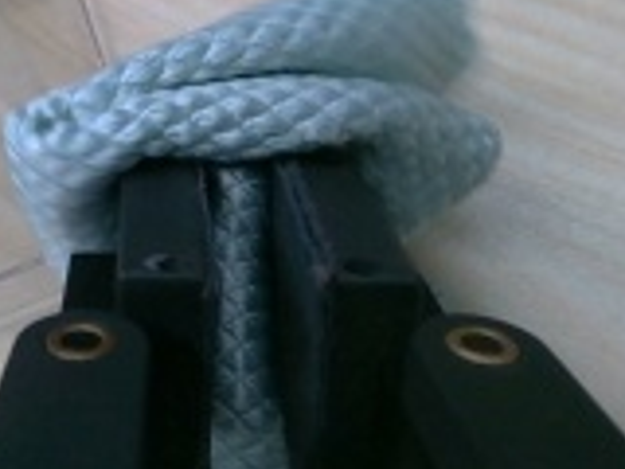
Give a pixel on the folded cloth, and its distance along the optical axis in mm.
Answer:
(259,119), 93 mm

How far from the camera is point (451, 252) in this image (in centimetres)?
12.5

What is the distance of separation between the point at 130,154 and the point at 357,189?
2.5 centimetres

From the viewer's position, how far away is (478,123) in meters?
0.108

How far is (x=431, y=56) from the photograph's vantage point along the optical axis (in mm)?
112

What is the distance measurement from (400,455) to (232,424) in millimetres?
21

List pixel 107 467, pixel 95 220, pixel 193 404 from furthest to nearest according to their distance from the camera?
pixel 95 220 → pixel 193 404 → pixel 107 467

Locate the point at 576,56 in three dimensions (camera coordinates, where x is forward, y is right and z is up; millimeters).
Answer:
(144, 42, 29)

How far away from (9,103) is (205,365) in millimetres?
101

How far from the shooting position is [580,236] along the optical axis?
13.1 centimetres

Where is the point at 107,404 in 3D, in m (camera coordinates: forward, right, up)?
(0.062, -0.015, -0.012)

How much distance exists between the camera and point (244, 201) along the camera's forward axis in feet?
0.315

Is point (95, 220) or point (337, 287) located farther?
point (95, 220)

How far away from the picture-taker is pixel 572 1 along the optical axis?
0.150 m

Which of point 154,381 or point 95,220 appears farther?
point 95,220

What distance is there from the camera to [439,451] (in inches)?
2.60

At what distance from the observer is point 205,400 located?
0.256 ft

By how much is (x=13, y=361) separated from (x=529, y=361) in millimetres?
40
